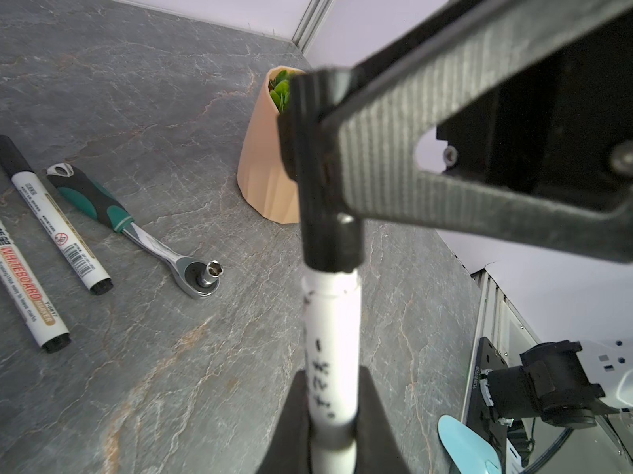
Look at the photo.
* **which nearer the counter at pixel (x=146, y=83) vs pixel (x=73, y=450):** Pixel (x=73, y=450)
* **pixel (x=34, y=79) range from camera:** 25.4 cm
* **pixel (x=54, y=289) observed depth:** 19.5 cm
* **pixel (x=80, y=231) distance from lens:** 21.9 cm
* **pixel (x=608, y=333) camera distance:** 58.2 cm
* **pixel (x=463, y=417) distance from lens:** 36.5 cm
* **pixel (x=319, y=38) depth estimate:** 66.9 cm
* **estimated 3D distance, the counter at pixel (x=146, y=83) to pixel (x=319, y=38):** 49.9 cm
